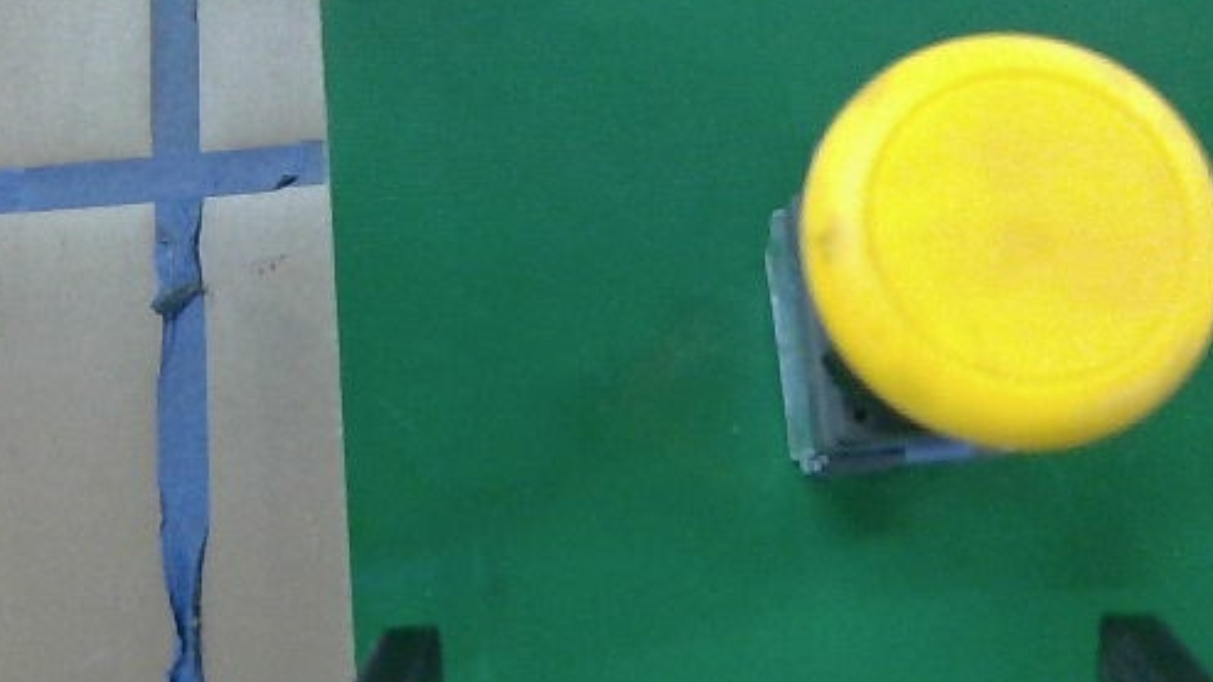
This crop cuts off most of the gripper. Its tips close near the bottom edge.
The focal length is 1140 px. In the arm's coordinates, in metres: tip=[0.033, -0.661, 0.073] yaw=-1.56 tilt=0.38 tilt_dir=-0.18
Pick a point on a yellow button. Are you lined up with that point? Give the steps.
Yellow button: at (1014, 252)
Going straight down, the gripper lands at: (763, 653)
Error right in the image ≈ 0.021 m
Error up in the image ≈ 0.045 m
Image right, in the arm's axes = (cos(yaw), sin(yaw)) = (cos(-1.56), sin(-1.56)) = (0.011, -1.000)
Image up, in the arm's axes = (-sin(yaw), cos(yaw)) = (1.000, 0.011)
Move = error right * image right + error up * image up = 0.021 * (0.011, -1.000) + 0.045 * (1.000, 0.011) = (0.045, -0.021) m
New position = tip + move = (0.033, -0.661) + (0.045, -0.021) = (0.078, -0.682) m
Distance to move = sqrt(0.045^2 + (-0.021)^2) = 0.050 m
Lined up (within 0.02 m)? 0.050 >= 0.02, so no
